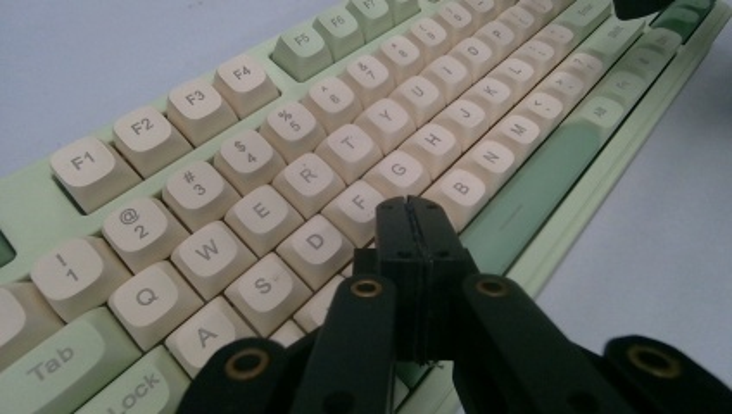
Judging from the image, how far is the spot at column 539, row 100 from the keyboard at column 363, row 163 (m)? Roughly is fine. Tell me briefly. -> 0.08 metres or so.
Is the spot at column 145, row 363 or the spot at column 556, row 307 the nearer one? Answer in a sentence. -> It's the spot at column 145, row 363.
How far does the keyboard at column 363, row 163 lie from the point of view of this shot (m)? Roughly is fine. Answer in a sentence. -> Its depth is about 0.13 metres.
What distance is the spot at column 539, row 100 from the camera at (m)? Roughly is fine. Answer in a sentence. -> The spot at column 539, row 100 sits about 0.15 metres away.
